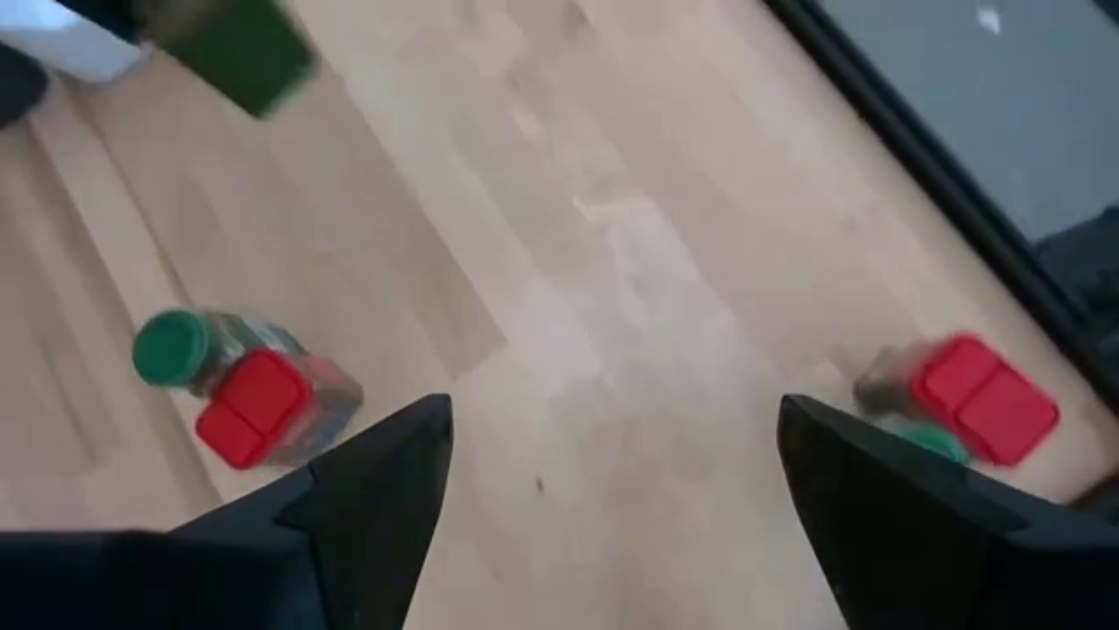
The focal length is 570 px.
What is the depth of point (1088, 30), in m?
0.396
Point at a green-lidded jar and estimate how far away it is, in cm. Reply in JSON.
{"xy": [193, 343], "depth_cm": 30.9}
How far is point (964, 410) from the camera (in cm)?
29.0
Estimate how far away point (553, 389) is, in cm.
39.3
